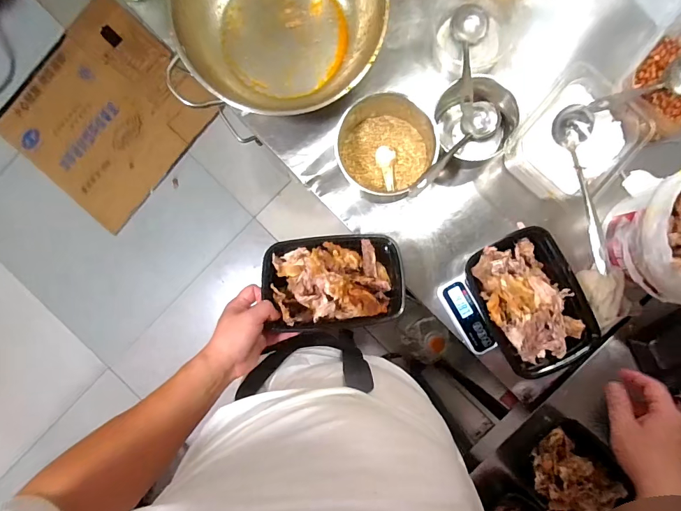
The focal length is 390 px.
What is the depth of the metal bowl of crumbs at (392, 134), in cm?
62.7
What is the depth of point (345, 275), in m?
0.545
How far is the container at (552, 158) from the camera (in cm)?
60.8
